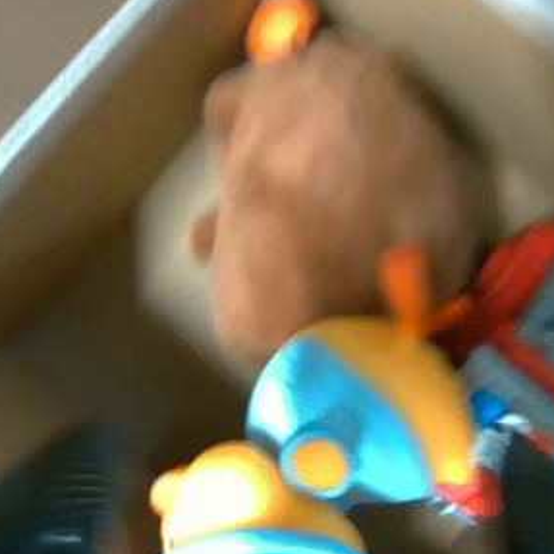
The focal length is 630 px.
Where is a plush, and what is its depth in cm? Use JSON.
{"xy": [342, 165], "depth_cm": 16.6}
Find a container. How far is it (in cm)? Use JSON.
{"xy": [24, 329], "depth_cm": 23.3}
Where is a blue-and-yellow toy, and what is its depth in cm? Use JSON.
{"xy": [360, 419], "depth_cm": 13.8}
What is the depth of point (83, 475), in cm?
8.1
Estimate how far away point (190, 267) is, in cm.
24.8
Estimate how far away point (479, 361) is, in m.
0.173
